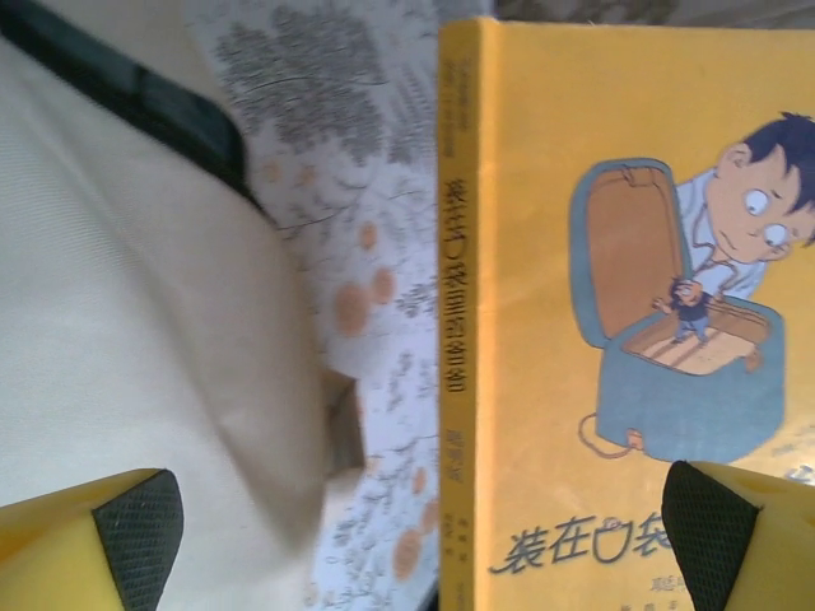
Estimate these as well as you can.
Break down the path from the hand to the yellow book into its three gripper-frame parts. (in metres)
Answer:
0.057 meters right / 0.047 meters up / 0.069 meters forward.
